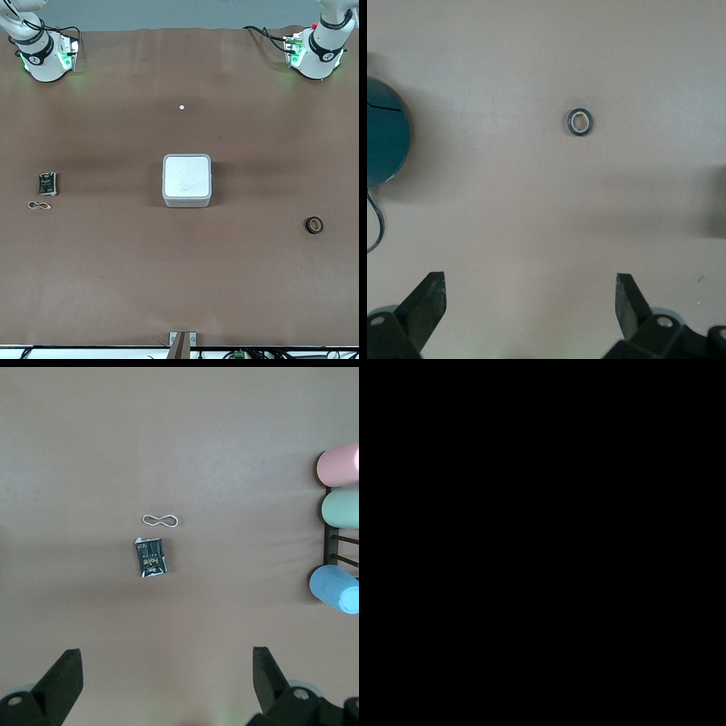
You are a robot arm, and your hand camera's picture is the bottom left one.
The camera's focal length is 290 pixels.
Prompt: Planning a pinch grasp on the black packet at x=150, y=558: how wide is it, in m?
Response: 0.050 m

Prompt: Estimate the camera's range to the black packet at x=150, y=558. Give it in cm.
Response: 58.8 cm

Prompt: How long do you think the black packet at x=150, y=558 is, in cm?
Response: 7.6 cm

